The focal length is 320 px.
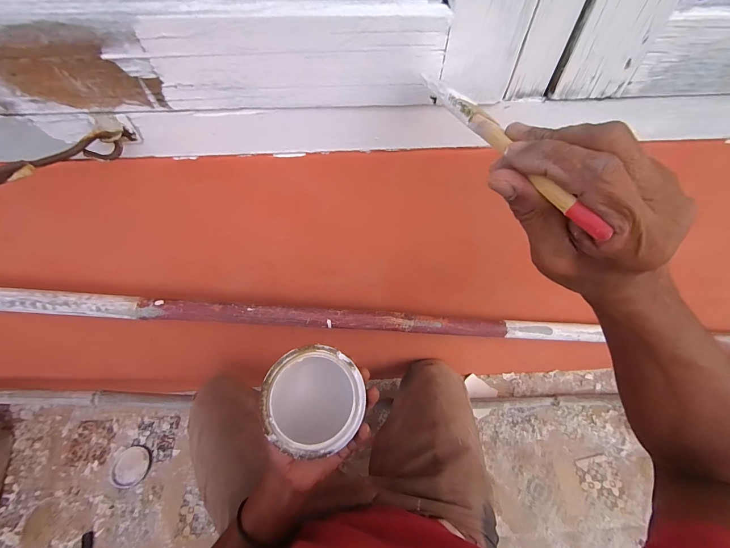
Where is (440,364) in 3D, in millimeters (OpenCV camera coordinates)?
(186, 222, 786)

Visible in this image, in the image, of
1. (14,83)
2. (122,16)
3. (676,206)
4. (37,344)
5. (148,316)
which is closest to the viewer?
(676,206)

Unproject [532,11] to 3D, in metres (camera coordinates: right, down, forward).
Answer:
(0.120, -0.188, 0.230)

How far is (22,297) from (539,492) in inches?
42.12

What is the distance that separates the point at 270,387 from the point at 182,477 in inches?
27.93

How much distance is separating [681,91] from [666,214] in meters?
0.229

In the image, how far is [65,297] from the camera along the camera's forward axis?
1.403 feet

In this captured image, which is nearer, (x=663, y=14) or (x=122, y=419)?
(x=663, y=14)

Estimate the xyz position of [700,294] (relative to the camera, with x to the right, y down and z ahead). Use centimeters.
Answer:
(73.1, 4.4, 69.6)

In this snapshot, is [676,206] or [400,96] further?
[400,96]

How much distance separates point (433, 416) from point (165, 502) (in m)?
0.681

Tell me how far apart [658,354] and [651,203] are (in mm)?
145

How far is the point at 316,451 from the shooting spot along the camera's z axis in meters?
0.299

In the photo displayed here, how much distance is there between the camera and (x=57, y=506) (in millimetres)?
760

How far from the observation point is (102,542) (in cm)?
72.4

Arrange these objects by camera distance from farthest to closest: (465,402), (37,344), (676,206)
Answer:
(37,344) → (465,402) → (676,206)

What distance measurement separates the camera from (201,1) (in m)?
0.222

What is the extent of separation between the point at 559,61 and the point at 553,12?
39 mm

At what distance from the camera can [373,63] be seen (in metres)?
0.251

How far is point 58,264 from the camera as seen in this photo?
62.8cm

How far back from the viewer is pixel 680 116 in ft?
1.012

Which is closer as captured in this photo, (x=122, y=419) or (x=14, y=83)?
(x=14, y=83)

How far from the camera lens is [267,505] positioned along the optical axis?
378 millimetres
